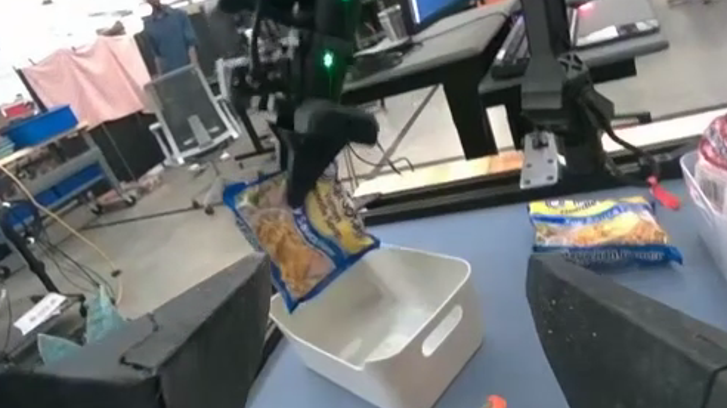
jaw tip to the yellow-and-blue soy sauce packet seen at (608, 234) distance: 17.2 inches.
